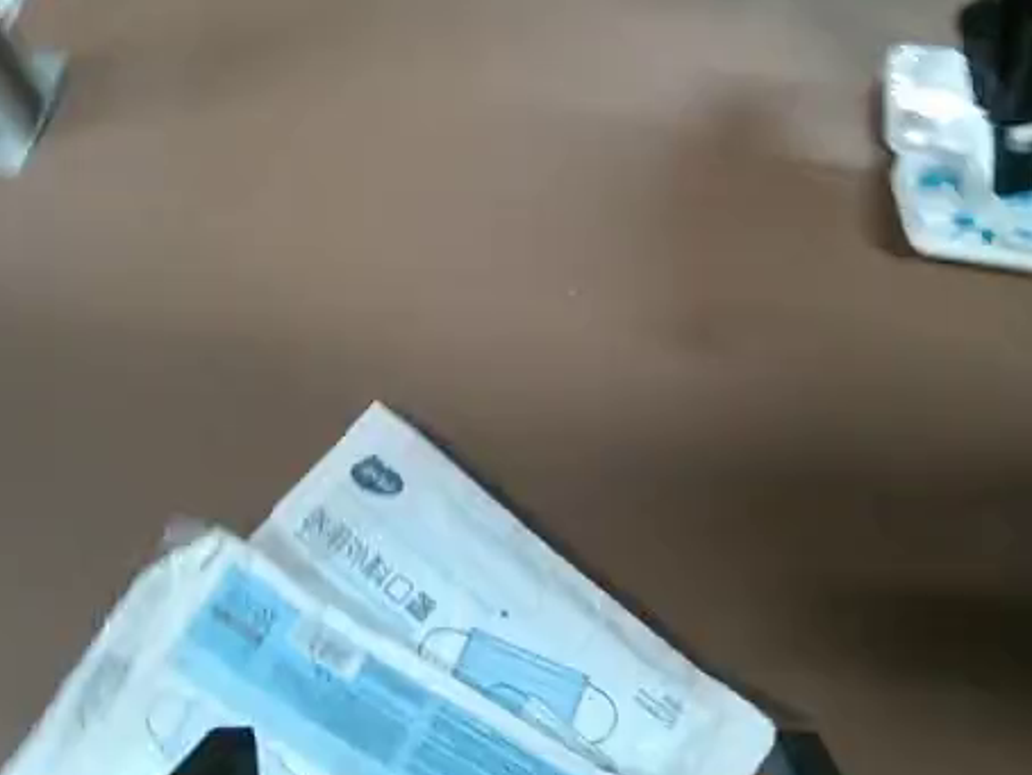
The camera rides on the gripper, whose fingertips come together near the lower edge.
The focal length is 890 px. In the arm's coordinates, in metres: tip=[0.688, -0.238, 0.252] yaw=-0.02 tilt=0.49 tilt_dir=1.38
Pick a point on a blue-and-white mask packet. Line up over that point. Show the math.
Blue-and-white mask packet: pixel (405, 721)
Going straight down, the gripper lands at: (508, 768)
Error right in the image ≈ -0.043 m
Error up in the image ≈ 0.019 m
Image right, in the arm's axes = (cos(yaw), sin(yaw)) = (cos(-0.02), sin(-0.02)) = (1.000, -0.020)
Image up, in the arm's axes = (-sin(yaw), cos(yaw)) = (0.020, 1.000)
Move = error right × image right + error up × image up = -0.043 × (1.000, -0.020) + 0.019 × (0.020, 1.000) = (-0.043, 0.020) m
New position = tip + move = (0.688, -0.238) + (-0.043, 0.020) = (0.645, -0.218) m
Distance to move = √((-0.043)² + 0.020²) = 0.047 m
Lined up before the move (within 0.02 m)? 0.047 ≥ 0.02, so no
